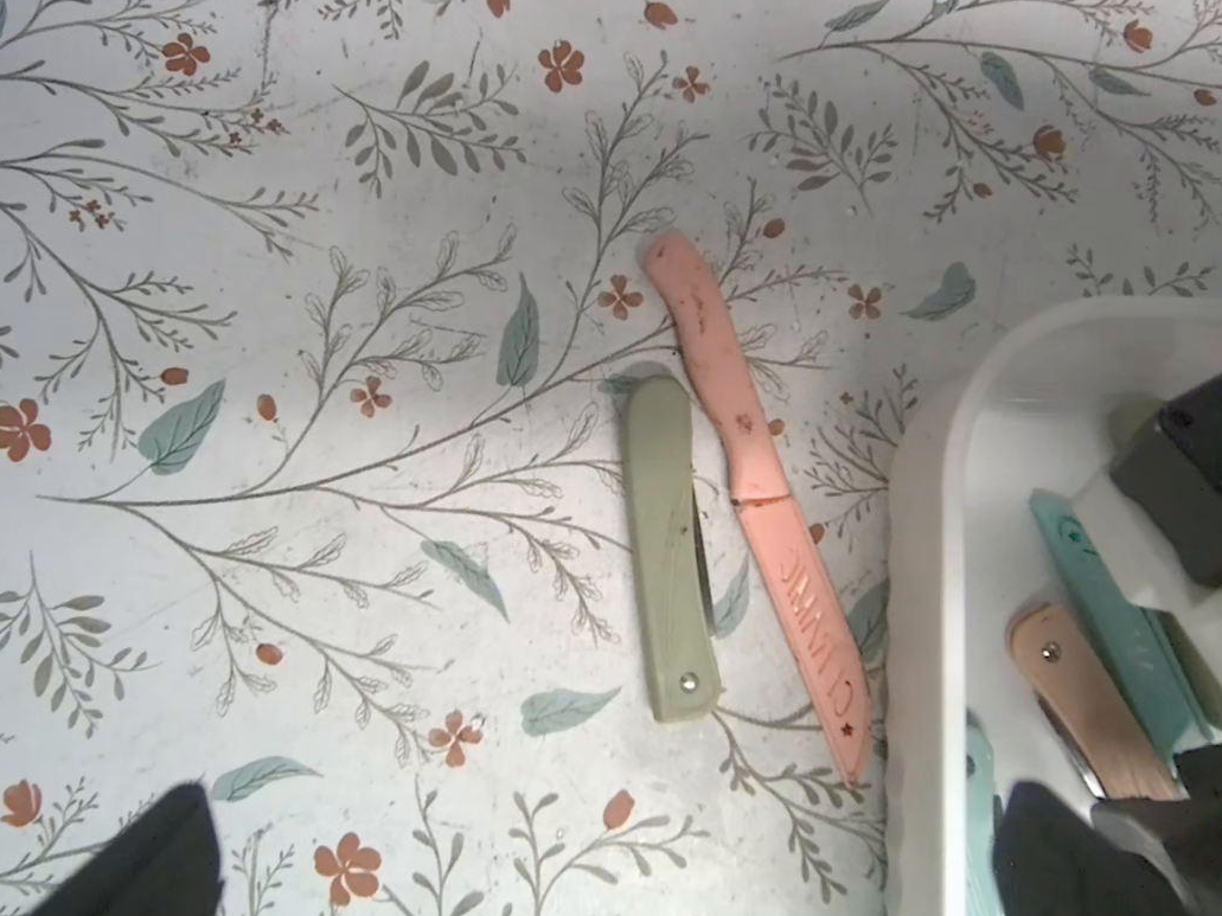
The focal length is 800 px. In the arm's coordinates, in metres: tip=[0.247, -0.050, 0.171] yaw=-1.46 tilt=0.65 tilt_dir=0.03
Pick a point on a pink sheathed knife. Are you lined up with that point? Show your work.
Pink sheathed knife: at (717, 369)
Where the gripper would land if lowered straight down: (568, 636)
Offset right in the image ≈ 0.048 m
Offset up in the image ≈ 0.079 m
Image right, in the arm's axes = (cos(yaw), sin(yaw)) = (cos(-1.46), sin(-1.46)) = (0.111, -0.994)
Image up, in the arm's axes = (-sin(yaw), cos(yaw)) = (0.994, 0.111)
Move = offset right · image right + offset up · image up = 0.048 · (0.111, -0.994) + 0.079 · (0.994, 0.111) = (0.084, -0.039) m
Target = tip + move = (0.247, -0.050) + (0.084, -0.039) = (0.331, -0.089) m
Distance to move = √(0.084² + (-0.039)²) = 0.093 m
Lined up (within 0.02 m)? 0.093 ≥ 0.02, so no
